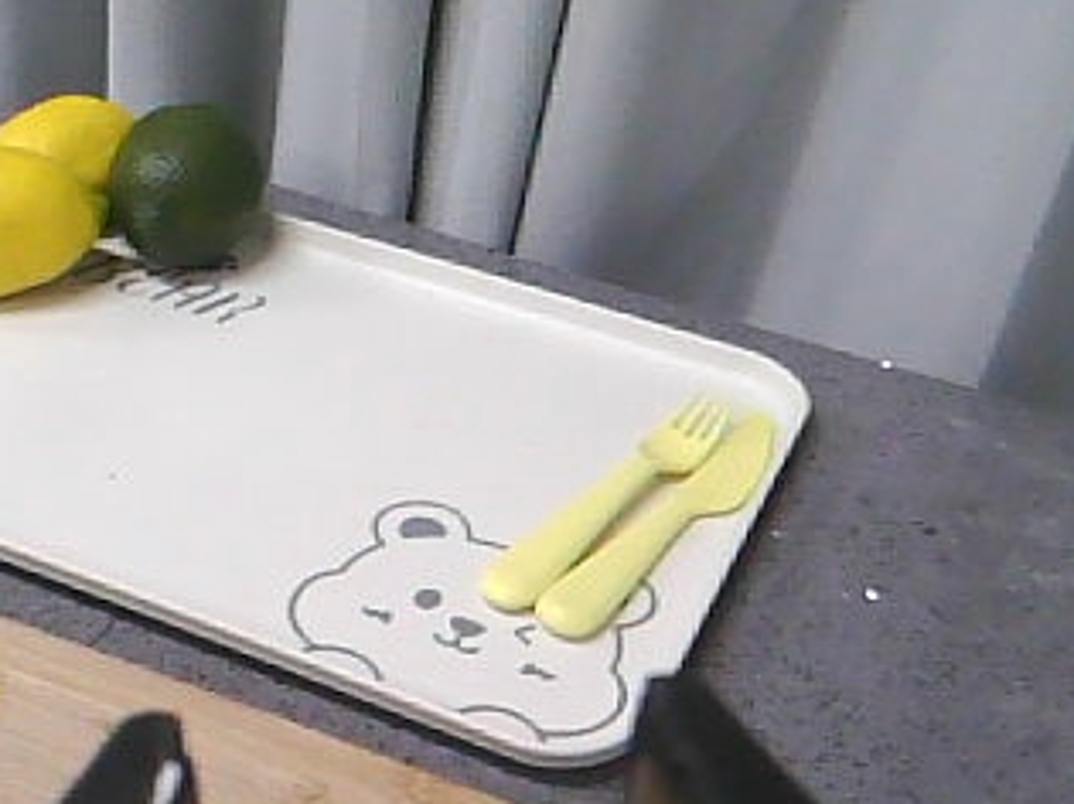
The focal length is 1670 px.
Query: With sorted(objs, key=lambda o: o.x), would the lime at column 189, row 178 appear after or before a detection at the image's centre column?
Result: Before.
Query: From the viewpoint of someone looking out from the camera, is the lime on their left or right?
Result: Left.
